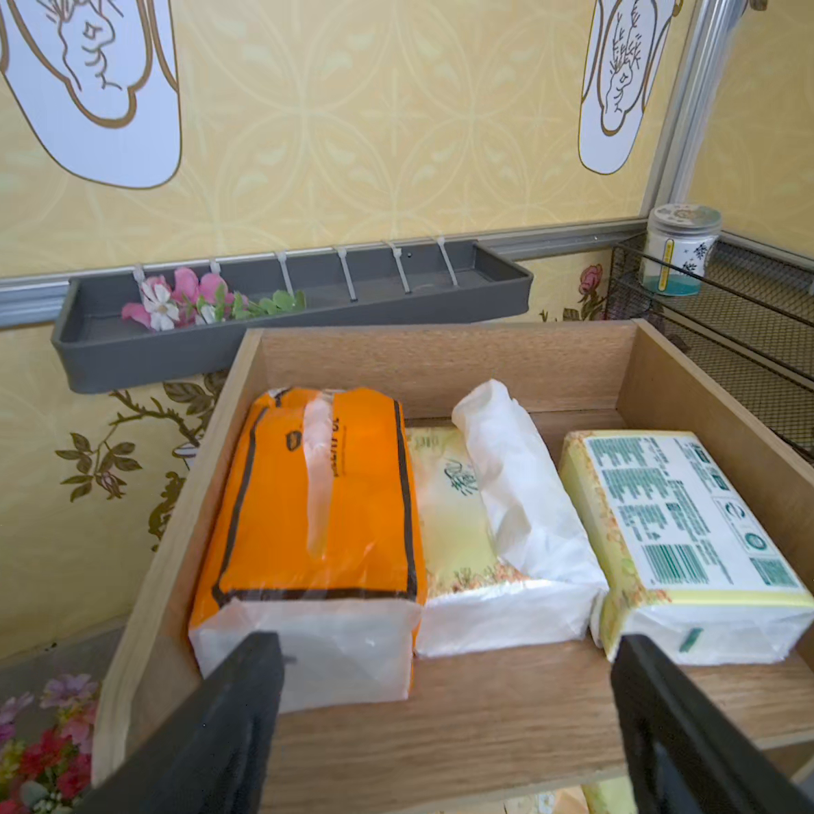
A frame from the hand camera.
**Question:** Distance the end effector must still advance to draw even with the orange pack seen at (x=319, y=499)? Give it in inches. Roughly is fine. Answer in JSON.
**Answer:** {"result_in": 4}

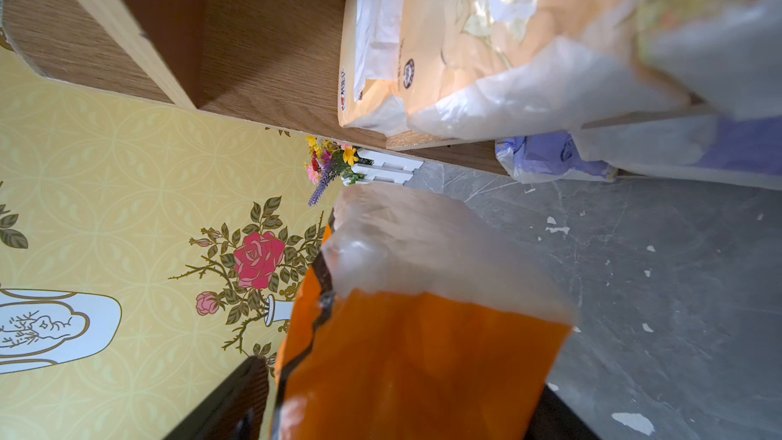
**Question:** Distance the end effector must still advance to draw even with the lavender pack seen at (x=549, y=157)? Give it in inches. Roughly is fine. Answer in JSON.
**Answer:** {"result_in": 6}

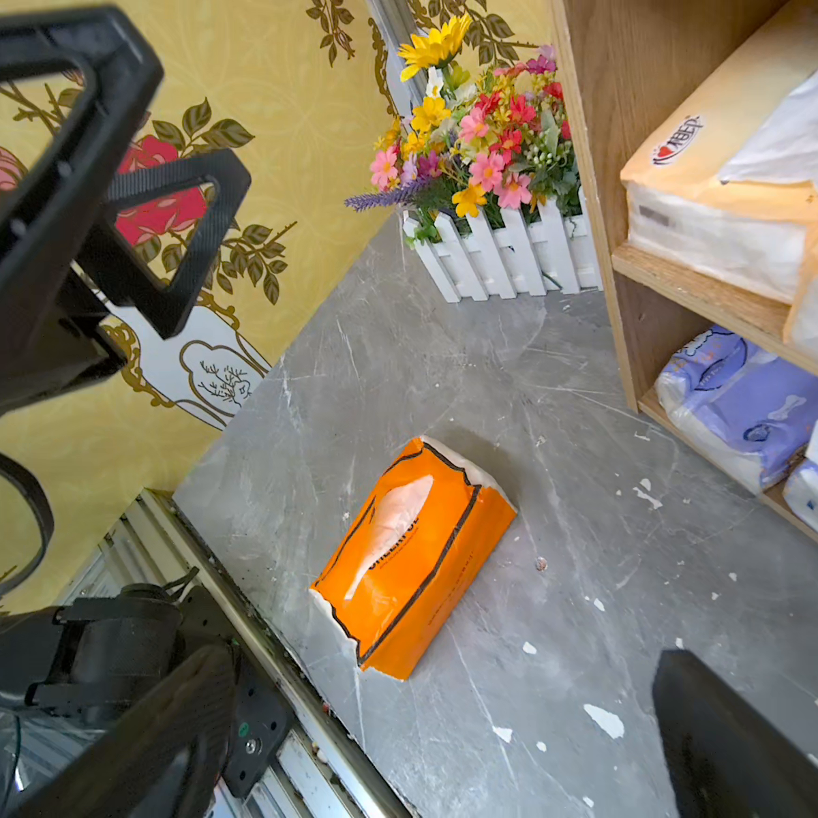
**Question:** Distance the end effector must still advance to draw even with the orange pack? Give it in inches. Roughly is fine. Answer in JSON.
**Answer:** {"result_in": 8}

